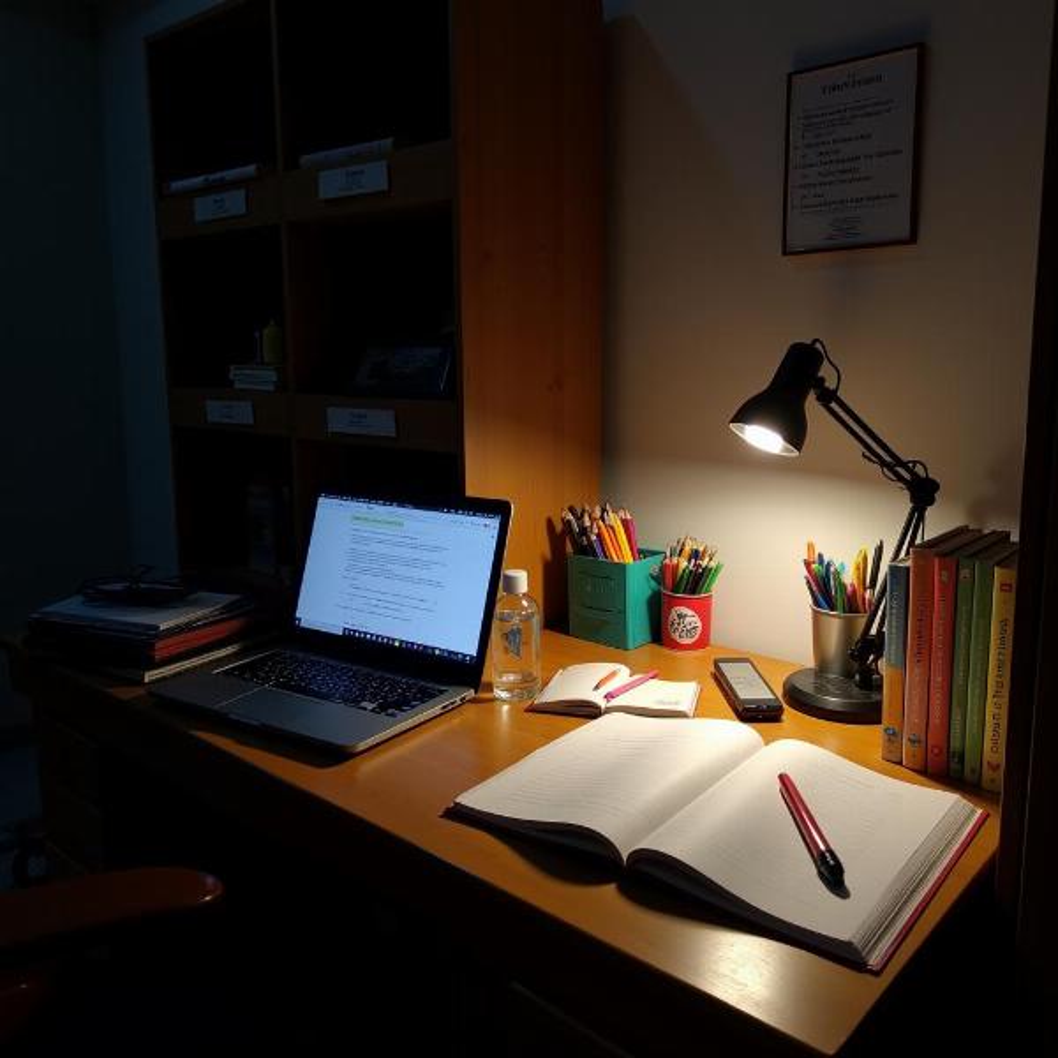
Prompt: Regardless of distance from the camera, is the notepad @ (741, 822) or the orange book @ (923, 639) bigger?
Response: my pick is the notepad

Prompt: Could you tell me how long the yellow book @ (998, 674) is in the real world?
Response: 0.2 metres end to end.

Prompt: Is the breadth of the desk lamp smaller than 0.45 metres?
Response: yes

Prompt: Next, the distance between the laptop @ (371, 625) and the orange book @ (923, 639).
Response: About 0.6 metres, straight-line.

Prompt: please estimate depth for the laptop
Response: That's 1.6 metres.

